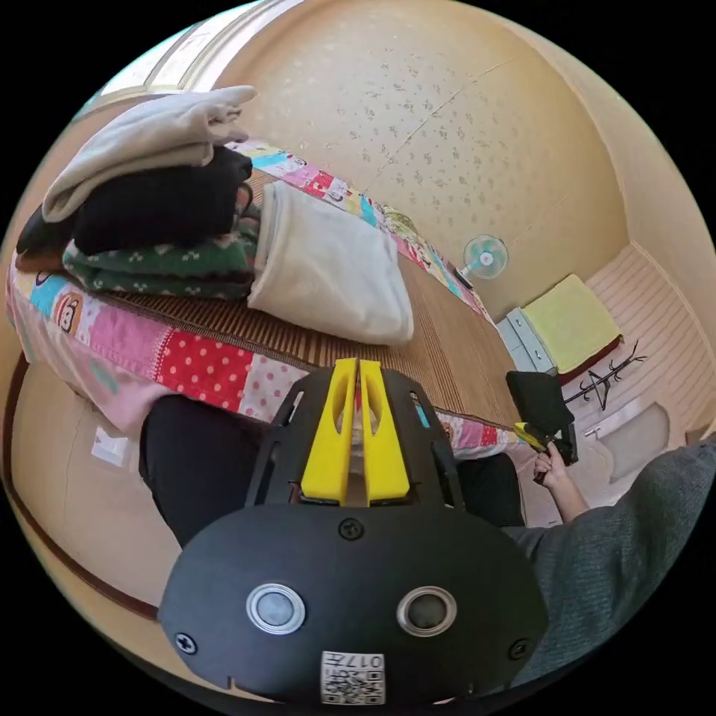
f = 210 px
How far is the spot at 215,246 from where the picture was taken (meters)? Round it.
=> 0.19 meters
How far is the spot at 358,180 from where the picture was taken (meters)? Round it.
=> 1.31 meters
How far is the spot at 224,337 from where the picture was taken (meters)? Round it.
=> 0.25 meters
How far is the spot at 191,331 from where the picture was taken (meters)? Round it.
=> 0.23 meters
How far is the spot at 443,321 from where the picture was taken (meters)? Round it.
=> 0.83 meters
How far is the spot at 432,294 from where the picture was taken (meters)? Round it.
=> 0.94 meters
